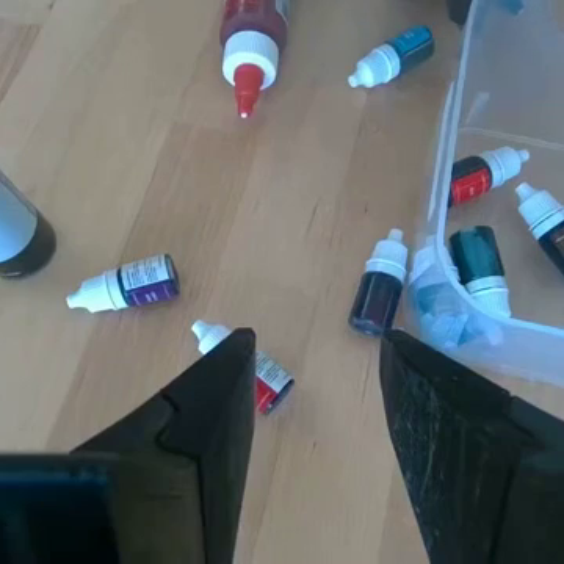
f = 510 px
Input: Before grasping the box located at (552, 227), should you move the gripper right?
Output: Yes.
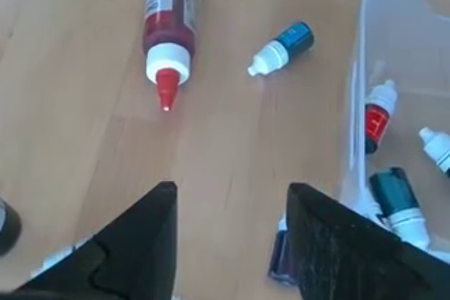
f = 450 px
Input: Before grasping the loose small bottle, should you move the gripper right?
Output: Yes.
